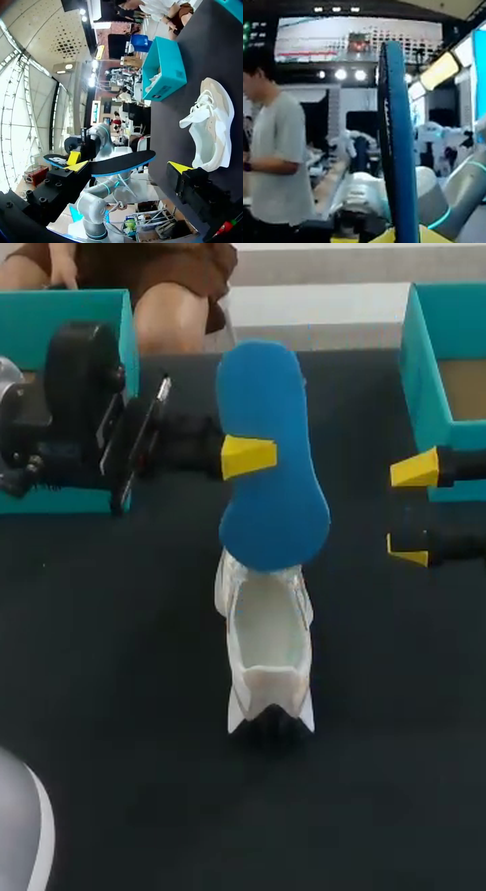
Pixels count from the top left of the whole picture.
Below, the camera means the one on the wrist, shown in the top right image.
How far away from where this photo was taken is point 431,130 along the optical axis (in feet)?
9.601

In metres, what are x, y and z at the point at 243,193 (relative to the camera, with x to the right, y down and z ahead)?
(-1.025, 0.580, 1.962)

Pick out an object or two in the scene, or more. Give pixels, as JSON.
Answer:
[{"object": "insole", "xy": [395, 150]}]

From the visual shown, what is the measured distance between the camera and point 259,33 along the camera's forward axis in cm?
670.6

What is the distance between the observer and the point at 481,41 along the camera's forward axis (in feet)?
4.251

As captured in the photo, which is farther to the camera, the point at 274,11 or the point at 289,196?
the point at 274,11

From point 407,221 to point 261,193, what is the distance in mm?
1302

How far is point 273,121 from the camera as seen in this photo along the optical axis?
120.8 cm

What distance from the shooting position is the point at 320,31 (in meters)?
6.816

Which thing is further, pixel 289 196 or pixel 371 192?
pixel 289 196

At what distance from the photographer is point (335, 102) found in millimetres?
6714

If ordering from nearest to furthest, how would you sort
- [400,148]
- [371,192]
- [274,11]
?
[400,148] < [371,192] < [274,11]

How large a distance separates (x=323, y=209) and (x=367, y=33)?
17.289 ft

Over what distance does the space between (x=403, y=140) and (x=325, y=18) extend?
24.147 feet

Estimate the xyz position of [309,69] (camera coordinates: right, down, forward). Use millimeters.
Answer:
(-1526, -1378, 6949)

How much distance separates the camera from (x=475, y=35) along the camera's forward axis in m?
1.304

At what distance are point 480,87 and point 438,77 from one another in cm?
444.4

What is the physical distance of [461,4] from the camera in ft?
19.257
